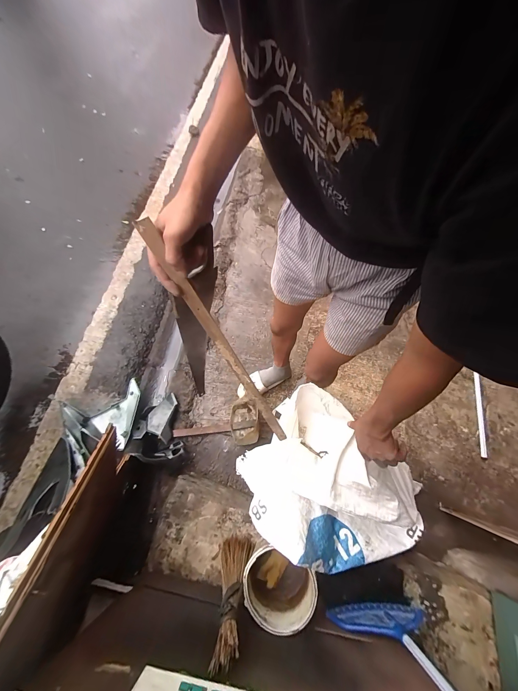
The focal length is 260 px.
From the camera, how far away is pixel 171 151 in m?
2.176

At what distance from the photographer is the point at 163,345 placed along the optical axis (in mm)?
1453

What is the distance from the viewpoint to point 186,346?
57.8cm

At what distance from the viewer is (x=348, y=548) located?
740 mm

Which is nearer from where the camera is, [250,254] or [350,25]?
[350,25]

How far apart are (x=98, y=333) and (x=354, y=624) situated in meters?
1.551

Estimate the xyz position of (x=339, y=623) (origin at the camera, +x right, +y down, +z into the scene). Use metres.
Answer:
(0.225, 0.774, 0.729)

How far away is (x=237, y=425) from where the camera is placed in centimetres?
121.9

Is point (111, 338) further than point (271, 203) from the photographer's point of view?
No

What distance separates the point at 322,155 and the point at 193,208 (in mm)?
194

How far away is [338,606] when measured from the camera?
76.9 centimetres

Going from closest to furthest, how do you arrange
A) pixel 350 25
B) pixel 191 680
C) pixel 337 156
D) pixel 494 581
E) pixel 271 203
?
pixel 350 25
pixel 337 156
pixel 191 680
pixel 494 581
pixel 271 203

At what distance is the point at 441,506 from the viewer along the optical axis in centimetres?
108.7

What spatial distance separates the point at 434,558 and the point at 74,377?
173.8 centimetres

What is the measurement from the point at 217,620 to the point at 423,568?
0.675 metres

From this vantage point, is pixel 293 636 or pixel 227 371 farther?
pixel 227 371

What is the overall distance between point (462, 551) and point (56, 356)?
1989mm

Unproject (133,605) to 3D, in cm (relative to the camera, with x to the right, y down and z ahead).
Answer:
(-32.7, 67.6, 68.1)

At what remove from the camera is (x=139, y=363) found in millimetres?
1376

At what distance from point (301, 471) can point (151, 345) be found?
3.409 feet

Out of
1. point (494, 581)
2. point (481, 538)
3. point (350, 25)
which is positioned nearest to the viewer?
point (350, 25)

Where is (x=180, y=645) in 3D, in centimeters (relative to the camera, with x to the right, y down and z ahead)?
(-20.2, 77.3, 67.6)

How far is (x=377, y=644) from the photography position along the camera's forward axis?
65.9 cm
